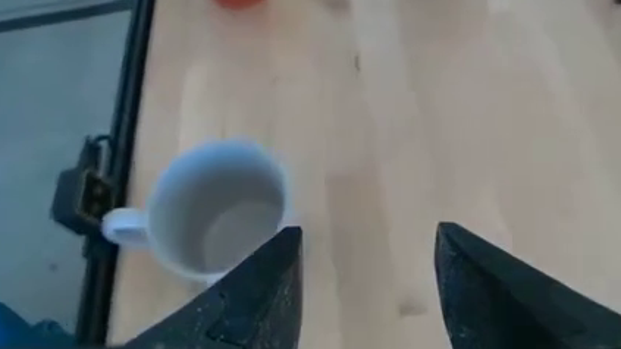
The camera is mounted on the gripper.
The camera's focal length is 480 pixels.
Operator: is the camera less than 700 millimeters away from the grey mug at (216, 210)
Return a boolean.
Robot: True
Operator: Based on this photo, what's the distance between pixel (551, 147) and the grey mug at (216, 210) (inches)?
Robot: 11.4 inches.
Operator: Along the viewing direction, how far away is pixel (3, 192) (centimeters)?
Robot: 157.2 centimeters.
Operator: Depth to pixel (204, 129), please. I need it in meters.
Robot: 0.478 meters.
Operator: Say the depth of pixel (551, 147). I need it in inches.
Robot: 15.9 inches.
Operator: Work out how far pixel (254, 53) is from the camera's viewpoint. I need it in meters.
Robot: 0.513 meters.
